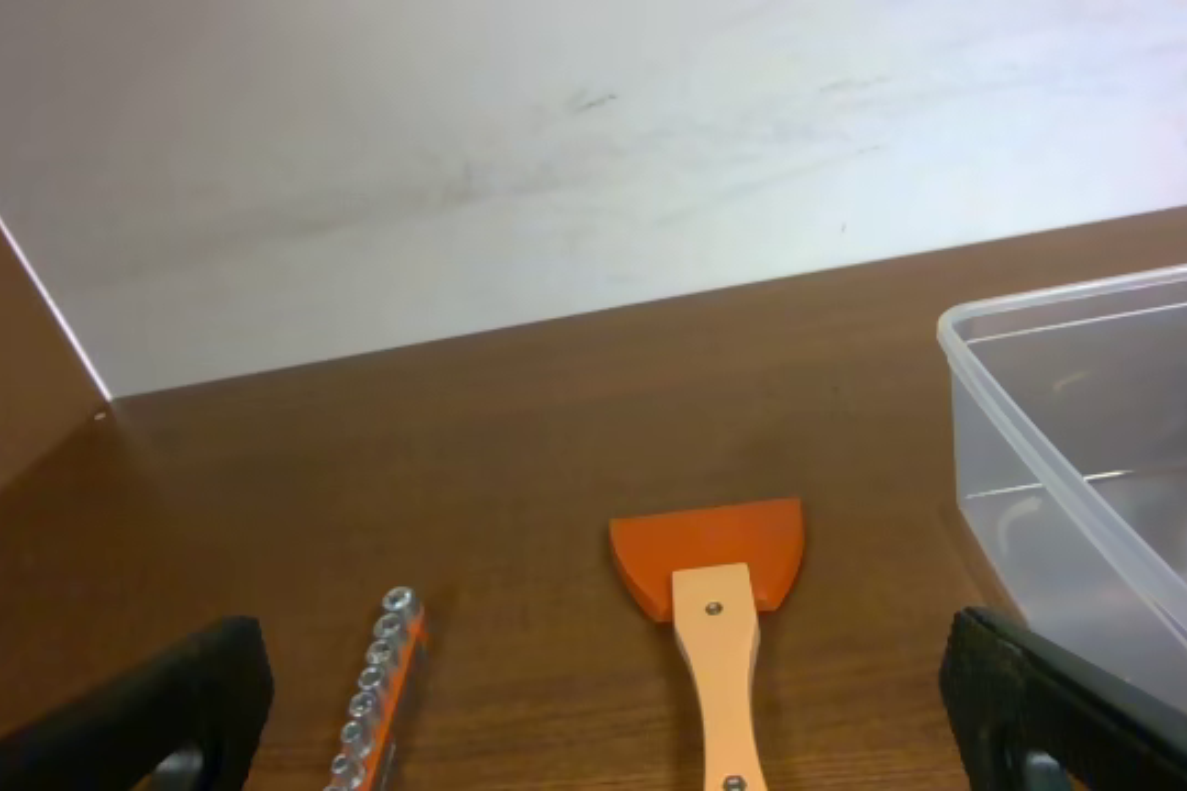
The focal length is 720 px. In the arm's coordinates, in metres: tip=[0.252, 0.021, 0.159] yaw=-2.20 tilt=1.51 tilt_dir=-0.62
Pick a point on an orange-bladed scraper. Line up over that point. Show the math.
Orange-bladed scraper: pixel (708, 561)
Spot straight below the gripper: below the image
Offset right in the image ≈ 0.015 m
Offset up in the image ≈ 0.183 m
Image right, in the arm's axes = (cos(yaw), sin(yaw)) = (cos(-2.20), sin(-2.20)) = (-0.589, -0.808)
Image up, in the arm's axes = (-sin(yaw), cos(yaw)) = (0.808, -0.589)
Move = offset right * image right + offset up * image up = 0.015 * (-0.589, -0.808) + 0.183 * (0.808, -0.589) = (0.139, -0.120) m
New position = tip + move = (0.252, 0.021) + (0.139, -0.120) = (0.391, -0.099) m
Length of the move = sqrt(0.139^2 + (-0.120)^2) = 0.184 m
Already lined up (within 0.02 m)? 0.184 >= 0.02, so no
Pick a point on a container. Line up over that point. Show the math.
Container: pixel (1133, 376)
Spot straight below the gripper: below the image
Offset right in the image ≈ 0.207 m
Offset up in the image ≈ 0.203 m
Image right, in the arm's axes = (cos(yaw), sin(yaw)) = (cos(-2.20), sin(-2.20)) = (-0.589, -0.808)
Image up, in the arm's axes = (-sin(yaw), cos(yaw)) = (0.808, -0.589)
Move = offset right * image right + offset up * image up = 0.207 * (-0.589, -0.808) + 0.203 * (0.808, -0.589) = (0.042, -0.287) m
New position = tip + move = (0.252, 0.021) + (0.042, -0.287) = (0.294, -0.266) m
Length of the move = sqrt(0.042^2 + (-0.287)^2) = 0.290 m
Already lined up (within 0.02 m)? 0.290 >= 0.02, so no
